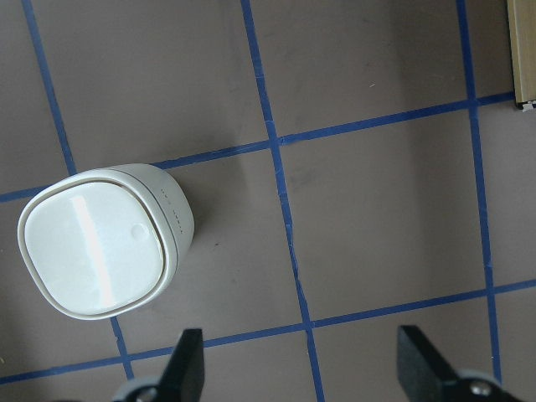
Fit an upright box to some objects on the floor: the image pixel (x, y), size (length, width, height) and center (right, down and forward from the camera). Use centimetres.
1. white plastic container: [97, 244], [12.8, 12.6, 13.9], [-15.2, 2.8, 41.0] cm

